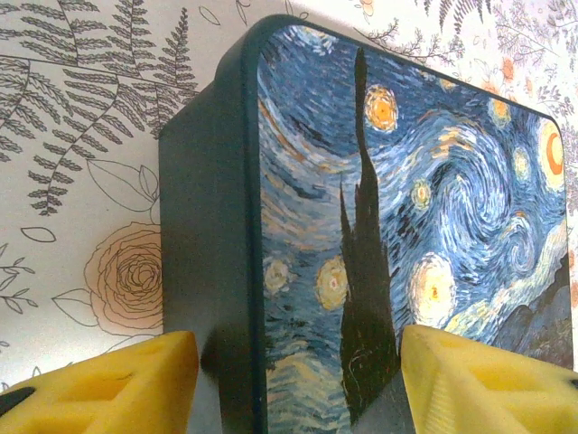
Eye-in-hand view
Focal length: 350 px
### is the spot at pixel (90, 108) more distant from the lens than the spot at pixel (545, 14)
no

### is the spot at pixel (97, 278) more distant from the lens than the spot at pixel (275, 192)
yes

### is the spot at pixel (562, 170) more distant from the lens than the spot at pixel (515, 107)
yes

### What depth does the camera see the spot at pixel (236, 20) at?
About 154 mm from the camera.

